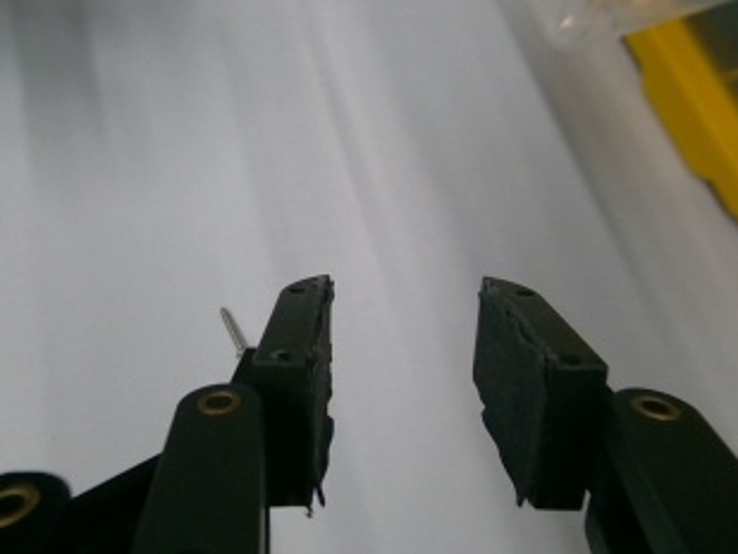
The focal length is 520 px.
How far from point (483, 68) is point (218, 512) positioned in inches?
10.39

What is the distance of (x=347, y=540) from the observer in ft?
0.65

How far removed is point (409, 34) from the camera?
27.8 cm

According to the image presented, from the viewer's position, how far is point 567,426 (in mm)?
73

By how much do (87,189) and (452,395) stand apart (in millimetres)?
203

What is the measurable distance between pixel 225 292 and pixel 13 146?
0.15m

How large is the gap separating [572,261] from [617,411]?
0.17 metres

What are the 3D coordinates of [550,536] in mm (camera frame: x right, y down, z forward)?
(67, 97, 194)

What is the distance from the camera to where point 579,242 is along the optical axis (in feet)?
0.76

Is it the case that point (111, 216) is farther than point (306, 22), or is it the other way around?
point (306, 22)

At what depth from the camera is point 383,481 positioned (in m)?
0.20

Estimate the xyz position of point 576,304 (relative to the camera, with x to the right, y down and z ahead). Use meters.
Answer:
(0.088, 0.012, 0.223)

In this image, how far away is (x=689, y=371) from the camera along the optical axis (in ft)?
0.69

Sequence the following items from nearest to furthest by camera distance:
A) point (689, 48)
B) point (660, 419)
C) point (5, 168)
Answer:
point (660, 419)
point (689, 48)
point (5, 168)

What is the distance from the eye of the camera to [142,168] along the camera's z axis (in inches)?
10.20

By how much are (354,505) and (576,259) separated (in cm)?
14.0

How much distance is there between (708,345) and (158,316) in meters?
0.23

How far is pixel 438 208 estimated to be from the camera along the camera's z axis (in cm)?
24.2

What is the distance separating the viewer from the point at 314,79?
27.2 centimetres

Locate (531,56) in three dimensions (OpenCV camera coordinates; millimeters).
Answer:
(83, -114, 269)

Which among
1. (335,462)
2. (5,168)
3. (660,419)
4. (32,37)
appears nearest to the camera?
(660,419)

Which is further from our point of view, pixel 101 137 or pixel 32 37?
pixel 32 37

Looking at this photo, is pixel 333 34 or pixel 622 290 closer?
pixel 622 290
